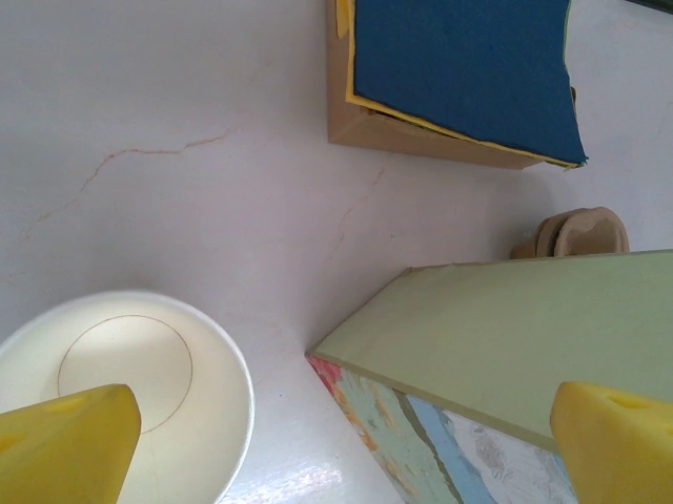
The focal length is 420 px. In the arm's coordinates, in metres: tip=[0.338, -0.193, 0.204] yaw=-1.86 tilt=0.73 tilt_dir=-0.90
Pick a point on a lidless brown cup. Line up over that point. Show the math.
Lidless brown cup: pixel (594, 233)
Where the gripper would land: (206, 342)
Offset right in the picture ~ 0.320 m
Offset up in the picture ~ 0.084 m
Picture right, in the arm's axes = (cos(yaw), sin(yaw)) = (cos(-1.86), sin(-1.86)) = (-0.285, -0.958)
Picture up, in the arm's axes = (-sin(yaw), cos(yaw)) = (0.958, -0.285)
Move = offset right * picture right + offset up * picture up = 0.320 * (-0.285, -0.958) + 0.084 * (0.958, -0.285) = (-0.011, -0.331) m
Target = tip + move = (0.338, -0.193) + (-0.011, -0.331) = (0.327, -0.524) m
Distance to move = sqrt((-0.011)**2 + (-0.331)**2) = 0.331 m
Lined up before moving (within 0.02 m)? 0.331 >= 0.02, so no
